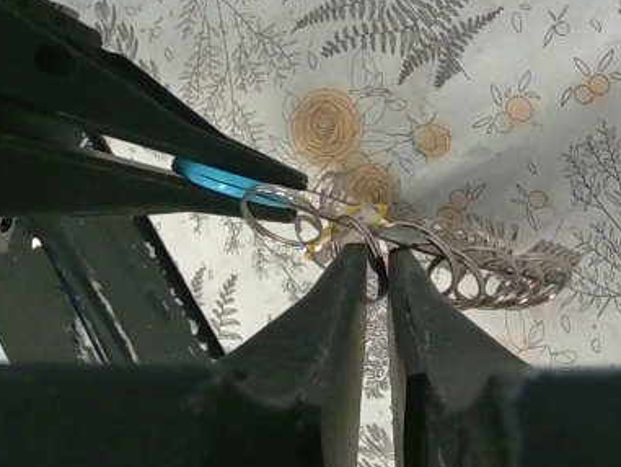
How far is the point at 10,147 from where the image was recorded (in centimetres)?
14.9

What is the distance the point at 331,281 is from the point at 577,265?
0.635 feet

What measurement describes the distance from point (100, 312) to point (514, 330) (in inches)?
9.10

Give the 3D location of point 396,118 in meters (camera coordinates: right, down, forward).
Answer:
(0.043, -0.056, 0.308)

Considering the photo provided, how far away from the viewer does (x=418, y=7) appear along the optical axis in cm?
30.3

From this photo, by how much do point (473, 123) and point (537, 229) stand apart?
5.8cm

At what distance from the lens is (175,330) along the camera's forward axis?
0.360 metres

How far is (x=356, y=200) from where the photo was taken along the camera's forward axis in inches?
12.51

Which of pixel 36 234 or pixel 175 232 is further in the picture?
pixel 36 234

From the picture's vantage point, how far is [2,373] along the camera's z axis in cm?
3.7

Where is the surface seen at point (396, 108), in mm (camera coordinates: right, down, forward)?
(43, -61, 308)

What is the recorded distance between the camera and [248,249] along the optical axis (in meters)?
0.342

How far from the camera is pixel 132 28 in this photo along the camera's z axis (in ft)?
1.225

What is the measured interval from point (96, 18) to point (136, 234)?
0.433 feet

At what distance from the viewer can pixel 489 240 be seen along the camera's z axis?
0.291 meters

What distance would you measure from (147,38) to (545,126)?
22.8 centimetres

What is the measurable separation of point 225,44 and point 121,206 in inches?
8.04

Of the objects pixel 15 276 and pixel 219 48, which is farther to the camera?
pixel 15 276

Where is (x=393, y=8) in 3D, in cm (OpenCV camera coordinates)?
(4.1, -11.2, 30.9)

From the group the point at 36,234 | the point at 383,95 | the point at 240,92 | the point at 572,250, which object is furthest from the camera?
the point at 36,234

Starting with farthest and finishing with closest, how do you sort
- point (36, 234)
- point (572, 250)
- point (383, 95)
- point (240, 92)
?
point (36, 234) > point (240, 92) > point (383, 95) > point (572, 250)

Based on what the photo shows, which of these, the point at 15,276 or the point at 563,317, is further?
the point at 15,276

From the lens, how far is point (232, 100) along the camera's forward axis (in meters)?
0.346
